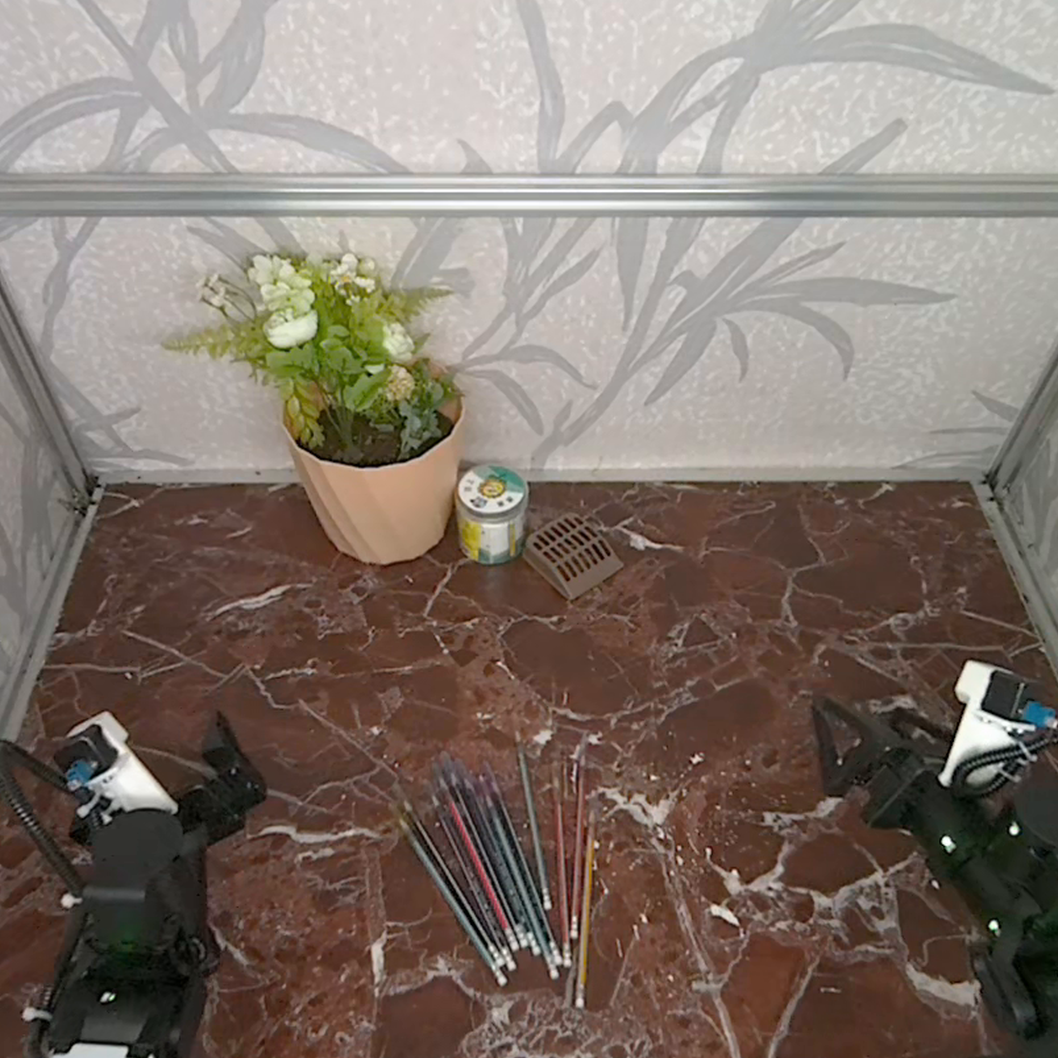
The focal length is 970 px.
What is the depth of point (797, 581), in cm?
113.3
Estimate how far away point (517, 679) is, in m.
1.046
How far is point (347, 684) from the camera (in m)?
1.042
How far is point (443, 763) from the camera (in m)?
0.976
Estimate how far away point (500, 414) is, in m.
1.202
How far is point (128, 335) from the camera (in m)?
1.103
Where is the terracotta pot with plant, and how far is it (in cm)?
(373, 426), 106.2 cm
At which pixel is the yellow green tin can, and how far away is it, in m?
(492, 500), 1.096 m
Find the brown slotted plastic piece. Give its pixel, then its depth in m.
(568, 554), 1.129 m
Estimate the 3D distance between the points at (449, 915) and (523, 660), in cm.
29.1
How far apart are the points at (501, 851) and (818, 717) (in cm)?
33.1
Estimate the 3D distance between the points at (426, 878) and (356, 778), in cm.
12.7
